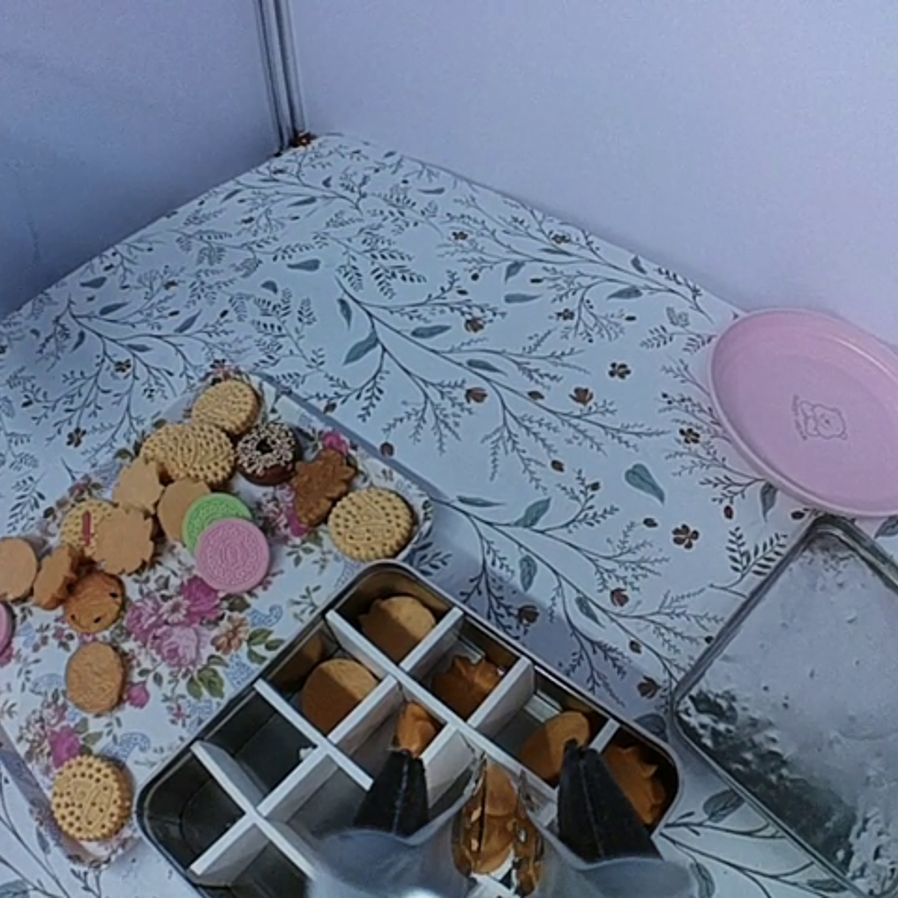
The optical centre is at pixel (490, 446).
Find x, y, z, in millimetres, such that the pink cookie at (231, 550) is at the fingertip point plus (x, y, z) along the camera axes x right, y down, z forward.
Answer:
-148, 8, 247
